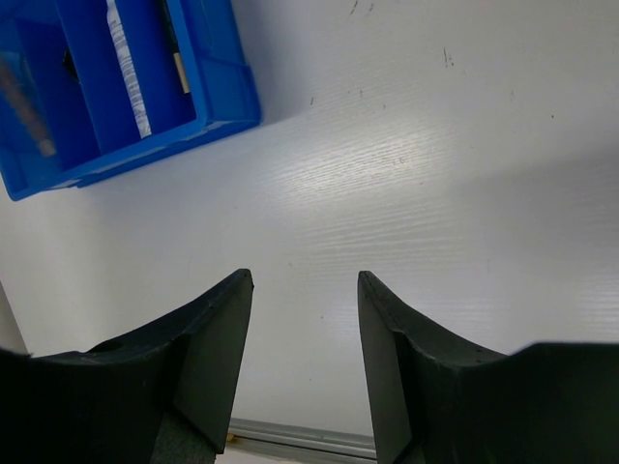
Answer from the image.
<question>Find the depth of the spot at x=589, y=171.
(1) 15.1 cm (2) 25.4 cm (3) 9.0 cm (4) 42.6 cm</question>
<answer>(2)</answer>
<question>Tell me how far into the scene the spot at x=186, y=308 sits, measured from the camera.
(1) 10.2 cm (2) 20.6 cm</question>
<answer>(1)</answer>
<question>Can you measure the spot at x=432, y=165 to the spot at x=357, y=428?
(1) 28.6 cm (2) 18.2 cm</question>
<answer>(1)</answer>
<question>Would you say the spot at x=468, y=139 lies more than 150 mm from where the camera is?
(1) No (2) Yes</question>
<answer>(2)</answer>
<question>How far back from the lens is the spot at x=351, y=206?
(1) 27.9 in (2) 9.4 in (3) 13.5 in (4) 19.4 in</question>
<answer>(3)</answer>
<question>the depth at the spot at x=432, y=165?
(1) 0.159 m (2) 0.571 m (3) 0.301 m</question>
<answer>(3)</answer>
